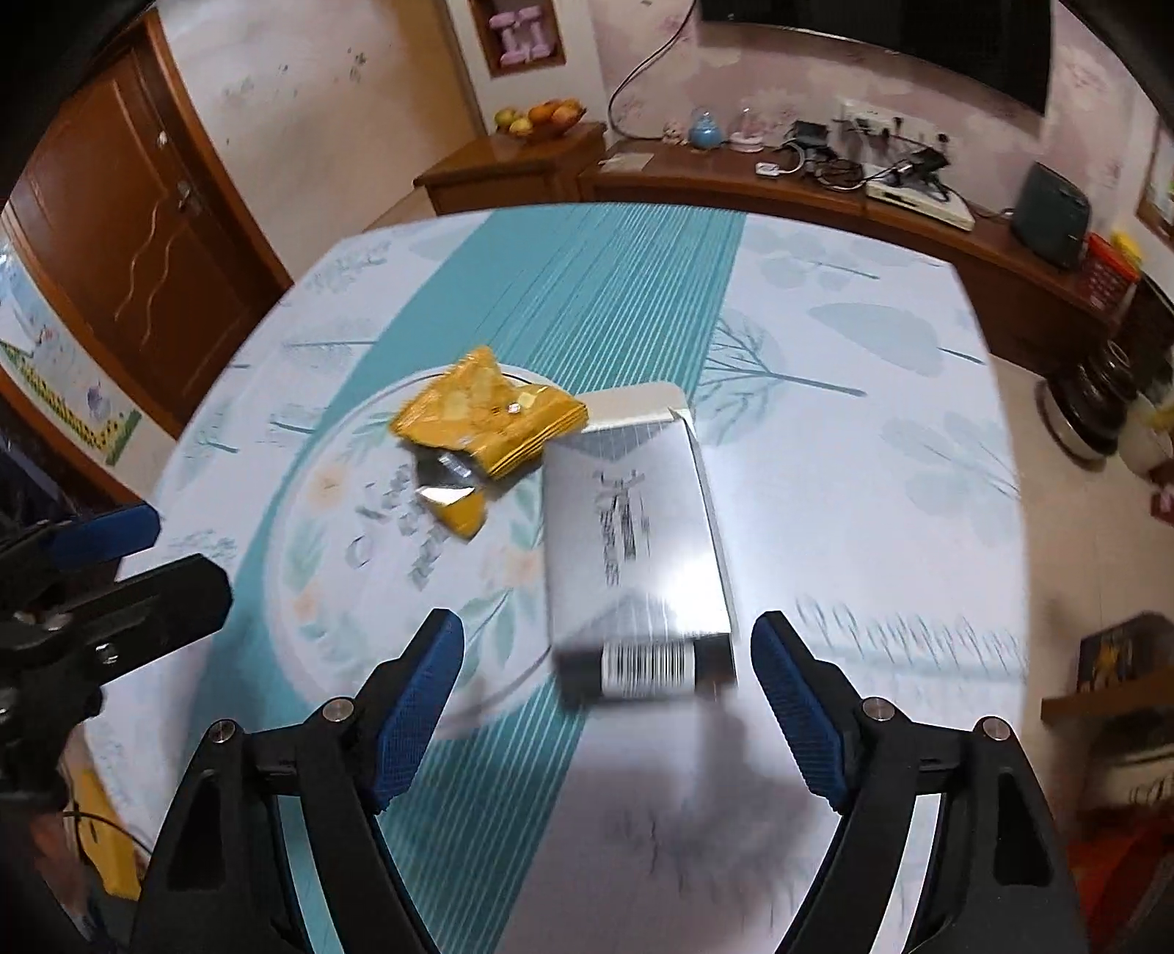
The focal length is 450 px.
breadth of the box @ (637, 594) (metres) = 0.071
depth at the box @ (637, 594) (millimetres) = 171
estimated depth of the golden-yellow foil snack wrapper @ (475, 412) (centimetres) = 21.9
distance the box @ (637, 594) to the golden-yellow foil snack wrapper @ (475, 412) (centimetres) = 12.3
